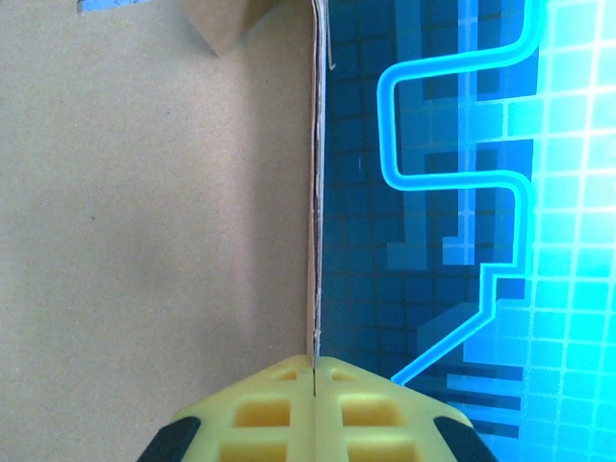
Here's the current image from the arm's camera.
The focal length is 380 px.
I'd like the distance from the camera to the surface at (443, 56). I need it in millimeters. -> The depth is 367 mm.
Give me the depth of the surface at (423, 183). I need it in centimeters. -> It's 41.1 cm away.
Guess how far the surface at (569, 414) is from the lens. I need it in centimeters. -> Its depth is about 44.0 cm.
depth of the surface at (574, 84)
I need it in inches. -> 13.5 in from the camera.
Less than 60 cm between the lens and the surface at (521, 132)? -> yes
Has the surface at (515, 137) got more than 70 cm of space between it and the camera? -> no
